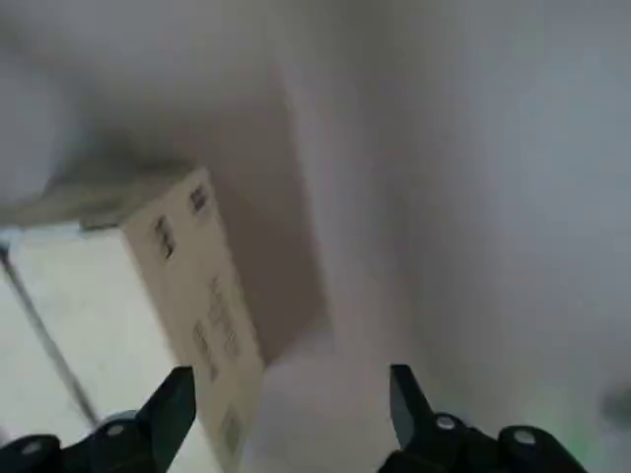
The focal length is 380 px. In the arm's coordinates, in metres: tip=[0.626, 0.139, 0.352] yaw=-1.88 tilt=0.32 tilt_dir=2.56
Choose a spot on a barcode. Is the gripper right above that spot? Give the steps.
Barcode: pixel (231, 424)
Where the gripper would land: (335, 167)
Offset right in the image ≈ -0.117 m
Offset up in the image ≈ -0.281 m
Image right, in the arm's axes = (cos(yaw), sin(yaw)) = (cos(-1.88), sin(-1.88)) = (-0.304, -0.953)
Image up, in the arm's axes = (-sin(yaw), cos(yaw)) = (0.953, -0.304)
Move = offset right × image right + offset up × image up = -0.117 × (-0.304, -0.953) + (-0.281) × (0.953, -0.304) = (-0.232, 0.197) m
Goal = tip + move = (0.626, 0.139) + (-0.232, 0.197) = (0.394, 0.336) m
Length of the move = √((-0.232)² + 0.197²) = 0.304 m
Lined up (within 0.02 m)? 0.304 ≥ 0.02, so no
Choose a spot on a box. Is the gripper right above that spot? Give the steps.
Box: pixel (121, 260)
Where the gripper would land: (335, 167)
Offset right in the image ≈ -0.173 m
Offset up in the image ≈ -0.035 m
Image right, in the arm's axes = (cos(yaw), sin(yaw)) = (cos(-1.88), sin(-1.88)) = (-0.304, -0.953)
Image up, in the arm's axes = (-sin(yaw), cos(yaw)) = (0.953, -0.304)
Move = offset right × image right + offset up × image up = -0.173 × (-0.304, -0.953) + (-0.035) × (0.953, -0.304) = (0.019, 0.176) m
Goal = tip + move = (0.626, 0.139) + (0.019, 0.176) = (0.645, 0.315) m
Length of the move = √(0.019² + 0.176²) = 0.177 m
Lined up (within 0.02 m)? 0.177 ≥ 0.02, so no
